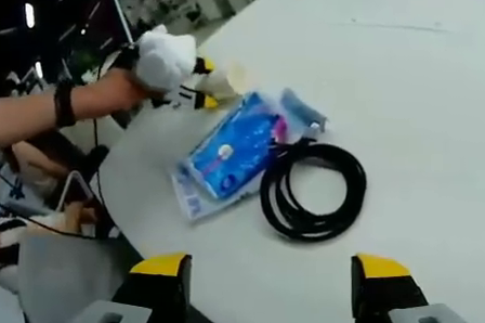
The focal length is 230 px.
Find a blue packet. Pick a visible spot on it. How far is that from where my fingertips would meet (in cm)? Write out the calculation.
Where the fingertips would meet: pixel (284, 241), depth ≈ 12.8 cm
Blue packet: pixel (234, 153), depth ≈ 28.8 cm
Ahead = object depth - fingertip depth = 28.8 - 12.8 = 16.0 cm
Right of the fingertips ≈ -5.1 cm
Down from the fingertips ≈ -4.8 cm
Total distance = sqrt(ahead^2 + right^2 + down^2) = sqrt(16.0^2 + (-5.1)^2 + (-4.8)^2) = 17.5 cm
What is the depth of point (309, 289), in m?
0.177
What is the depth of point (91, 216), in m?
0.614
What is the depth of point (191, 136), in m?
0.391
